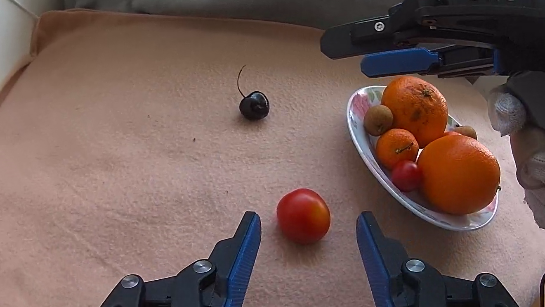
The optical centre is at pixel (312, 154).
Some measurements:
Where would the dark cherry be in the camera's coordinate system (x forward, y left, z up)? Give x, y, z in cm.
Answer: (20.4, 4.5, 3.9)
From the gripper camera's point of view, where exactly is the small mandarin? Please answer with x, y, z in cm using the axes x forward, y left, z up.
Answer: (19.9, -7.1, 0.3)
